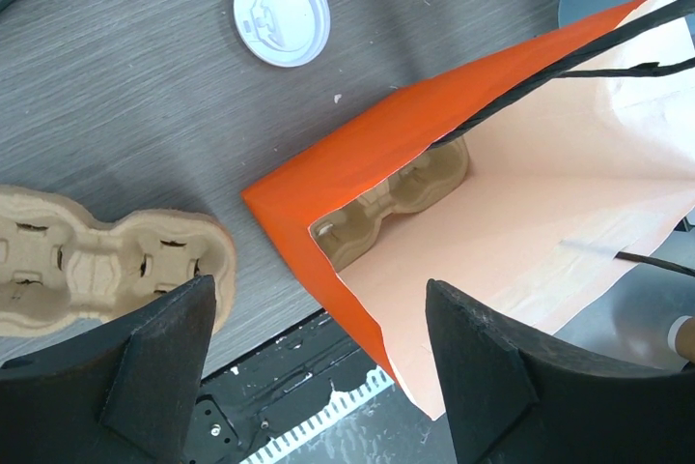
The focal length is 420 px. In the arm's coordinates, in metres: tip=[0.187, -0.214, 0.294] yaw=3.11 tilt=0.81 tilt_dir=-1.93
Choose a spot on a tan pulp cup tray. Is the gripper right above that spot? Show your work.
Tan pulp cup tray: at (26, 266)
Going straight down, the gripper lands at: (232, 220)
Gap right in the picture: about -0.168 m
Gap up in the picture: about -0.031 m
Picture right, in the arm's axes = (cos(yaw), sin(yaw)) = (cos(3.11), sin(3.11)) = (-1.000, 0.032)
Picture up, in the arm's axes = (-sin(yaw), cos(yaw)) = (-0.032, -1.000)
Move = gap right * picture right + gap up * picture up = -0.168 * (-1.000, 0.032) + (-0.031) * (-0.032, -1.000) = (0.169, 0.026) m
New position = tip + move = (0.187, -0.214) + (0.169, 0.026) = (0.356, -0.188) m
Distance to move = sqrt(0.169^2 + 0.026^2) = 0.171 m
Lined up (within 0.02 m)? 0.171 >= 0.02, so no
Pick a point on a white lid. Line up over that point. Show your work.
White lid: at (282, 26)
Going straight down, the gripper lands at: (232, 220)
Gap right in the picture: about 0.048 m
Gap up in the picture: about 0.183 m
Picture right, in the arm's axes = (cos(yaw), sin(yaw)) = (cos(3.11), sin(3.11)) = (-1.000, 0.032)
Picture up, in the arm's axes = (-sin(yaw), cos(yaw)) = (-0.032, -1.000)
Move = gap right * picture right + gap up * picture up = 0.048 * (-1.000, 0.032) + 0.183 * (-0.032, -1.000) = (-0.054, -0.181) m
New position = tip + move = (0.187, -0.214) + (-0.054, -0.181) = (0.133, -0.395) m
Distance to move = sqrt((-0.054)^2 + (-0.181)^2) = 0.189 m
Already lined up (within 0.02 m)? 0.189 >= 0.02, so no
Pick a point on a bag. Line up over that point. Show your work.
Bag: at (580, 159)
Going straight down, the gripper lands at: (232, 220)
Gap right in the picture: about 0.224 m
Gap up in the picture: about 0.054 m
Picture right, in the arm's axes = (cos(yaw), sin(yaw)) = (cos(3.11), sin(3.11)) = (-1.000, 0.032)
Picture up, in the arm's axes = (-sin(yaw), cos(yaw)) = (-0.032, -1.000)
Move = gap right * picture right + gap up * picture up = 0.224 * (-1.000, 0.032) + 0.054 * (-0.032, -1.000) = (-0.226, -0.047) m
New position = tip + move = (0.187, -0.214) + (-0.226, -0.047) = (-0.039, -0.261) m
Distance to move = sqrt((-0.226)^2 + (-0.047)^2) = 0.231 m
Already lined up (within 0.02 m)? 0.231 >= 0.02, so no
